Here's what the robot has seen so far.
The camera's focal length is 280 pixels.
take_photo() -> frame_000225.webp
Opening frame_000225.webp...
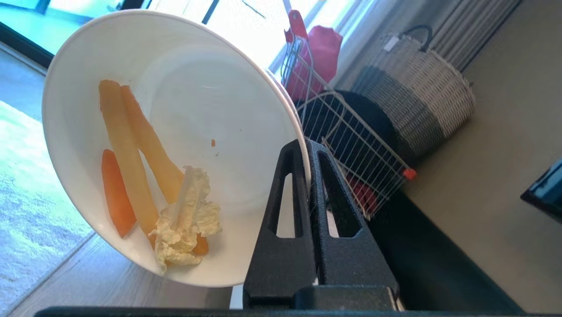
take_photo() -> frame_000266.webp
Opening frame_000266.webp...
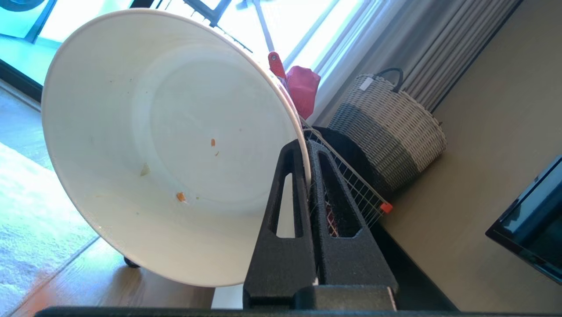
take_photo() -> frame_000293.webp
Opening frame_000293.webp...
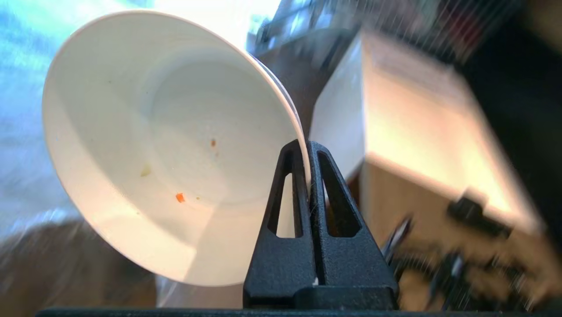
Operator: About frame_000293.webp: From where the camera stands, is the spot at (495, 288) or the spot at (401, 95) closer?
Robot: The spot at (495, 288)
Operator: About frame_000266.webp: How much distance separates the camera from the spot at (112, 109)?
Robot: 15.7 cm
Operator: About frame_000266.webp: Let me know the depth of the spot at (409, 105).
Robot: 90.9 cm
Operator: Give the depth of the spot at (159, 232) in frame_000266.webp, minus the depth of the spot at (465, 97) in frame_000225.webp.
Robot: -73.7 cm
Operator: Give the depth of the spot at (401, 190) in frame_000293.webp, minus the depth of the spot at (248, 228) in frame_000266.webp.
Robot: 32.3 cm
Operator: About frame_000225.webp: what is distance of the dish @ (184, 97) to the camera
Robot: 16.6 cm
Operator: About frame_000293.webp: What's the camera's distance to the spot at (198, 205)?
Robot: 18.6 cm
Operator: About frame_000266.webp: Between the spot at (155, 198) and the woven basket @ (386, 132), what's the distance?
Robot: 84.5 cm
